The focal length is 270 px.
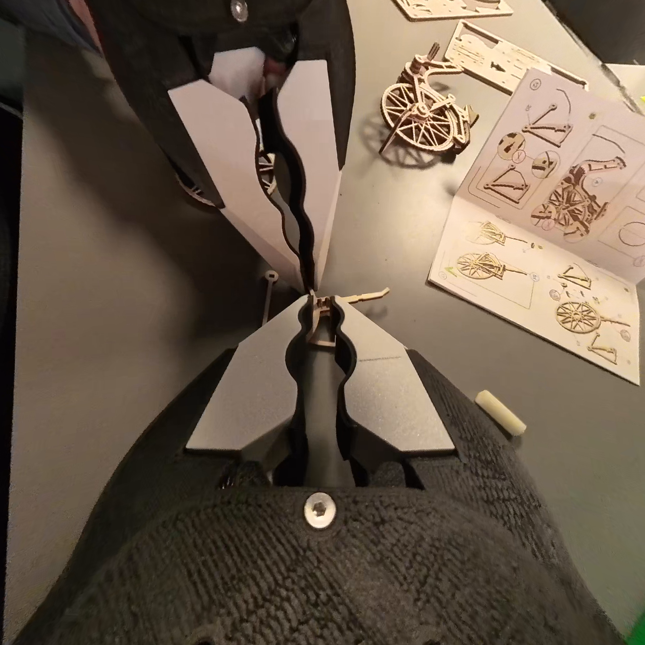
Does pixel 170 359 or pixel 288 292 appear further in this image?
pixel 288 292

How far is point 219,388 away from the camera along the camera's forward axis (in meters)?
0.08

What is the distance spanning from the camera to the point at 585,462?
0.529 feet

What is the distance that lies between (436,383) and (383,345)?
2.3 cm

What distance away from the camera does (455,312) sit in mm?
181

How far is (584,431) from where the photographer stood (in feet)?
0.55

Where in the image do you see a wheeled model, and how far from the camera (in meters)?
(426, 115), 0.216 meters

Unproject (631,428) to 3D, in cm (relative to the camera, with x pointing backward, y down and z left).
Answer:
(-17.5, 6.8, -19.9)

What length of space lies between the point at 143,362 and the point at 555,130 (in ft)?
1.00

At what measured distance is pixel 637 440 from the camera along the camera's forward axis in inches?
6.78

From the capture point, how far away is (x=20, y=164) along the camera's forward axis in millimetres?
243

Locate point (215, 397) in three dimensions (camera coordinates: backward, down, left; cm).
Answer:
(-7.8, 2.2, 3.1)

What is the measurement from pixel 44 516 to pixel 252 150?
0.570 ft

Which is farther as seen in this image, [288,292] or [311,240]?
[288,292]

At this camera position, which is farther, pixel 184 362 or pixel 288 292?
pixel 288 292

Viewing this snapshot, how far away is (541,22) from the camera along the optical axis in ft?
1.15

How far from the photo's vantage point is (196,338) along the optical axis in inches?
5.74

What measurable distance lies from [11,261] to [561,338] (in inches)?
15.93
